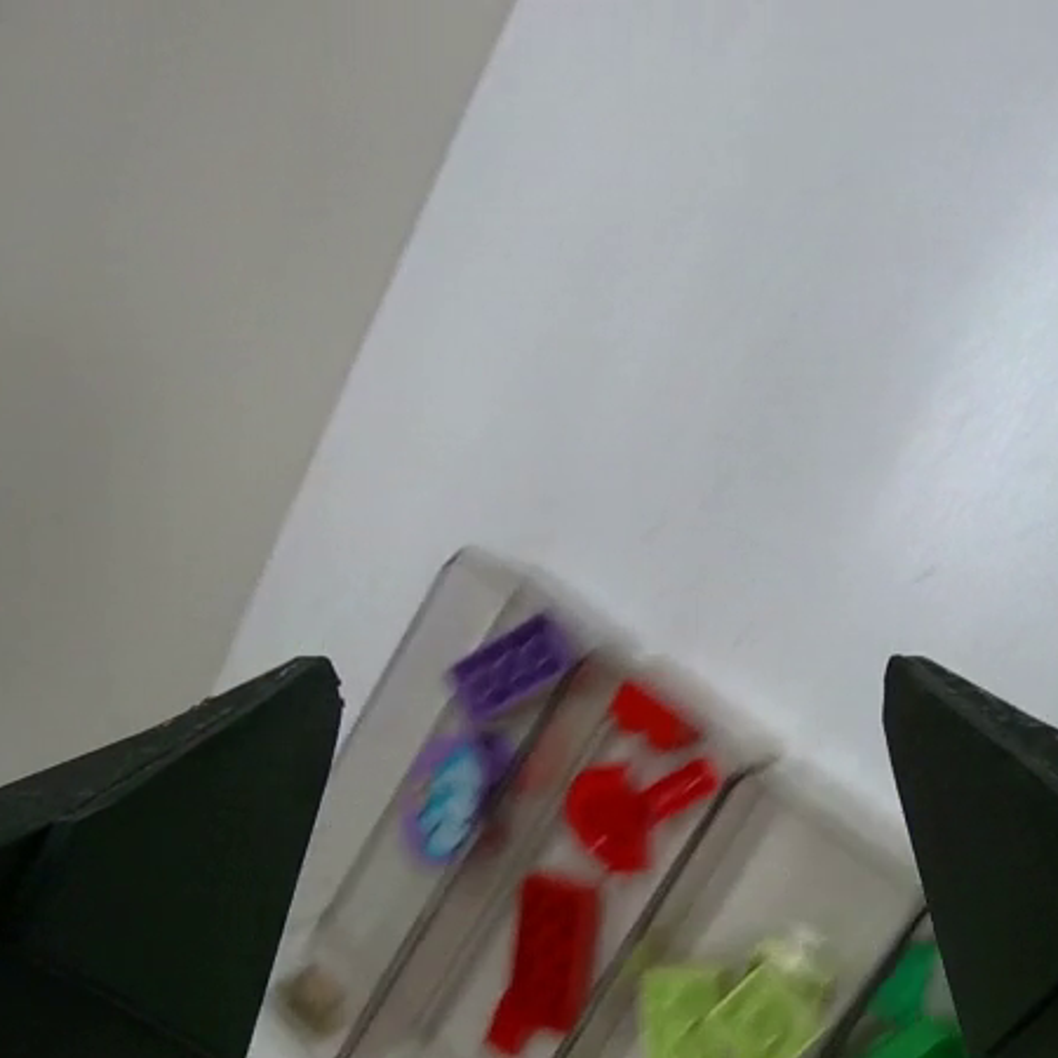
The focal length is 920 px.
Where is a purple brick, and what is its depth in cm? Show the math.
Position in the image: (525, 659)
Edge pixels: (459, 698), (568, 637)
Apparent size = sqrt((568 - 459)^2 + (698 - 637)^2) = 125 px
Physical size: about 6.1 cm
Distance = focal length * physical size / apparent size = 920 * 6.1 / 125 = 44.9 cm
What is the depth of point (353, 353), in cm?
51.2
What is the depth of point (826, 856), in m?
0.383
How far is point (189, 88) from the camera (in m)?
0.372
